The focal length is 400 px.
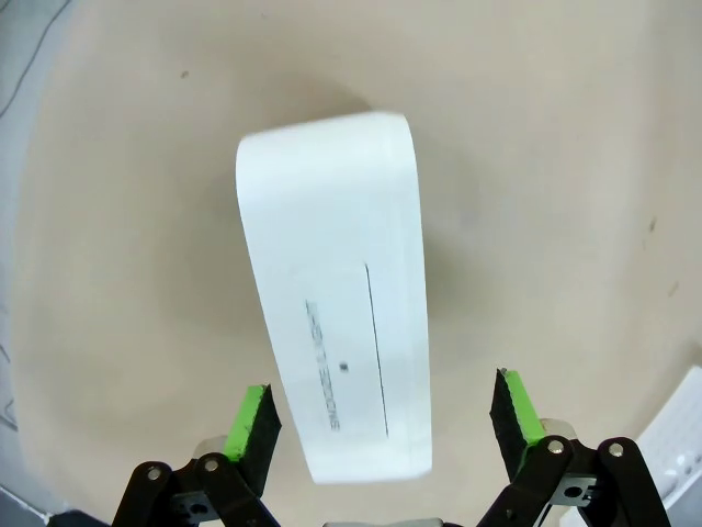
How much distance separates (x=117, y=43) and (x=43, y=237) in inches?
4.28

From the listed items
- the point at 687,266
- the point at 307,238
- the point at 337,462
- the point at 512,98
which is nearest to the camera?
the point at 307,238

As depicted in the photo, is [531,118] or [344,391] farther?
[531,118]

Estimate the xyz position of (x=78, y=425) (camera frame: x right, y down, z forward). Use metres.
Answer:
(-0.191, 0.109, 0.217)

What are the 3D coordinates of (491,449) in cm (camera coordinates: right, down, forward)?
(9.5, 12.2, 23.9)

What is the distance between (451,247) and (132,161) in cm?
15.4

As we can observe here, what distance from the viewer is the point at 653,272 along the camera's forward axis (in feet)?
0.64

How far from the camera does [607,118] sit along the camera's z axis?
161 mm

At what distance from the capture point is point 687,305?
20.7 centimetres

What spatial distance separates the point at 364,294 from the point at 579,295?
15.2cm

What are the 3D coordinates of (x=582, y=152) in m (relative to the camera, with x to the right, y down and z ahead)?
(0.115, -0.058, 0.167)

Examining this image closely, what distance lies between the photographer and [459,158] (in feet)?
0.55

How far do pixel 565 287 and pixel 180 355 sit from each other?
0.21 metres

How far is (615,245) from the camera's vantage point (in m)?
0.19

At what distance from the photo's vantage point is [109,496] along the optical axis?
0.812 ft

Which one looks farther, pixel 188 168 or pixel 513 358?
pixel 513 358

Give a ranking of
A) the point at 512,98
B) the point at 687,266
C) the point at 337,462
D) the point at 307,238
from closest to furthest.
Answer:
1. the point at 307,238
2. the point at 337,462
3. the point at 512,98
4. the point at 687,266

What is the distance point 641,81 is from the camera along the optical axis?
0.502 ft

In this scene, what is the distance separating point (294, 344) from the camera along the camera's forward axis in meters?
0.12

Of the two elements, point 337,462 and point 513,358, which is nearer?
point 337,462

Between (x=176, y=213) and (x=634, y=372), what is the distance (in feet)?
0.99

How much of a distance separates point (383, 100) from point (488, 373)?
0.512 feet

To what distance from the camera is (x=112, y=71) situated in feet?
0.47
